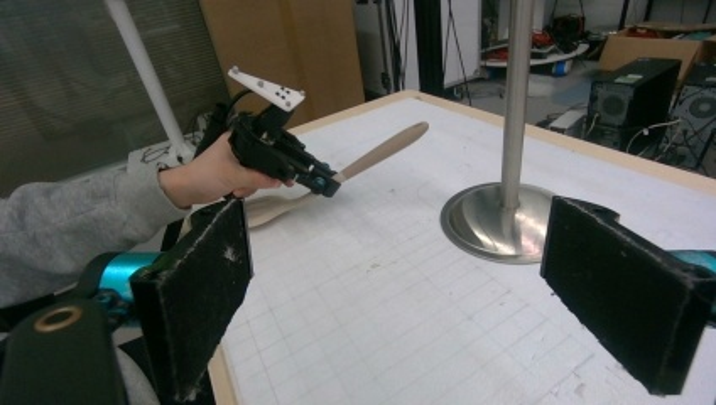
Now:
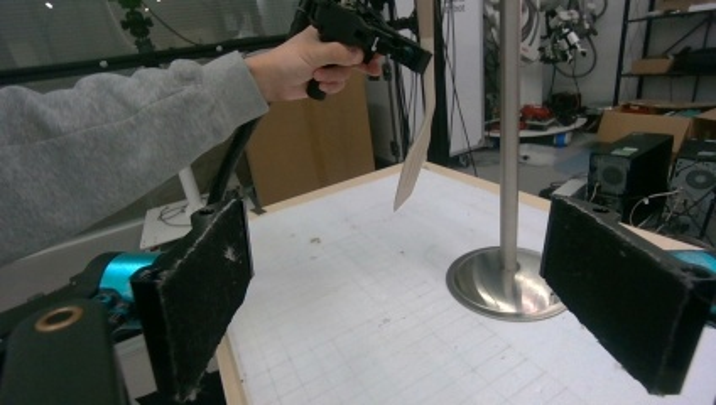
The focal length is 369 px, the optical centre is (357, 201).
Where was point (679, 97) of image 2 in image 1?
[690, 17]
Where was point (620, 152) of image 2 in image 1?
[623, 80]
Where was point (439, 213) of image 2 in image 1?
[433, 147]
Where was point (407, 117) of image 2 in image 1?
[399, 45]
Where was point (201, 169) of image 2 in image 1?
[182, 108]
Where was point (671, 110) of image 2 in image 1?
[680, 33]
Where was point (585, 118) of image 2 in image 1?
[587, 45]
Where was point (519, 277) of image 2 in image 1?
[520, 216]
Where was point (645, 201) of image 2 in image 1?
[645, 132]
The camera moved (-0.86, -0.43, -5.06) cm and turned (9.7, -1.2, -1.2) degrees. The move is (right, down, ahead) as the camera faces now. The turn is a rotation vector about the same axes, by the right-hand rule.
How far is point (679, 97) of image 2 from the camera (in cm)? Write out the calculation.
Match in image 1: (690, 17)
Lens distortion: small
Corrected for the turn = (690, 17) rotated by (-9.7, 1.2, 1.2) degrees = (685, 94)
Disparity in x = 685 - 679 = 6 px, too small to triangulate
Depth: about 266.2 cm
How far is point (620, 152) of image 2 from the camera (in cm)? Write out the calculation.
Match in image 1: (623, 80)
Lens distortion: small
Corrected for the turn = (623, 80) rotated by (-9.7, 1.2, 1.2) degrees = (626, 150)
Disparity in x = 626 - 620 = 6 px, too small to triangulate
Depth: about 153.8 cm
